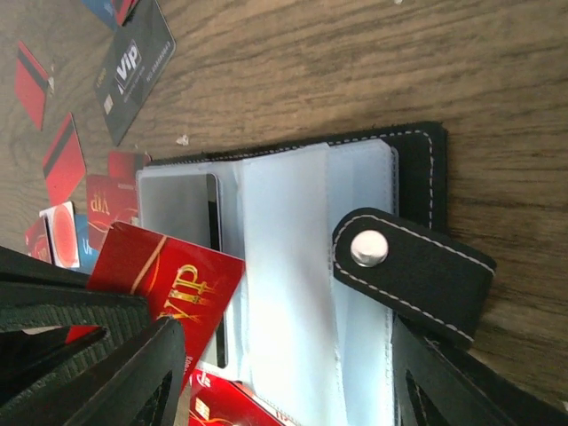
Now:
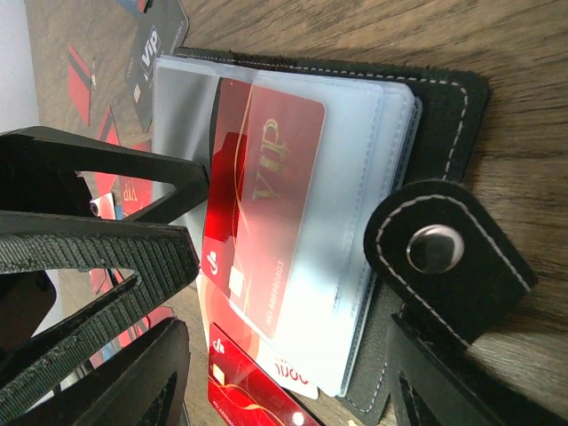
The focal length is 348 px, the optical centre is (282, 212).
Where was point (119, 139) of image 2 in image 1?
[82, 149]
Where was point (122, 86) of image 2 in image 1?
[89, 95]
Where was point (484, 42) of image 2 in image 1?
[465, 109]
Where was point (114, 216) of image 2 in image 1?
[70, 228]
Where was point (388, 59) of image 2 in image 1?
[382, 111]
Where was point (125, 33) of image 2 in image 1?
[97, 42]
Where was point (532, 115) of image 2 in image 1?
[502, 173]
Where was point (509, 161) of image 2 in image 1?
[483, 207]
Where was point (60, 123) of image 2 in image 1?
[1, 123]
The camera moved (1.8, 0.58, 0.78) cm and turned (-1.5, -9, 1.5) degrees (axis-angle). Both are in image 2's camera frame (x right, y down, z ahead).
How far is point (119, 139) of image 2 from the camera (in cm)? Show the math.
In image 1: (82, 149)
Lens distortion: small
Corrected for the turn = (82, 149) rotated by (1.5, 9, -1.5) degrees = (147, 149)
Parallax in x = 147 - 119 = 28 px
Pixels from centre = 147 - 282 = -135 px
Depth = (focal length · move right - pixels from centre · move ahead) / parallax = (348 · 1.8 - (-135) · 0.78) / 28 = (626.4 - (-105.3)) / 28 = 731.7 / 28 = 26.1 cm
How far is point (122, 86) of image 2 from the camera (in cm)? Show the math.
In image 1: (89, 95)
Lens distortion: small
Corrected for the turn = (89, 95) rotated by (1.5, 9, -1.5) degrees = (151, 98)
Parallax in x = 151 - 122 = 29 px
Pixels from centre = 151 - 282 = -131 px
Depth = (focal length · move right - pixels from centre · move ahead) / parallax = (348 · 1.8 - (-131) · 0.78) / 29 = (626.4 - (-102.18)) / 29 = 728.58 / 29 = 25.1 cm
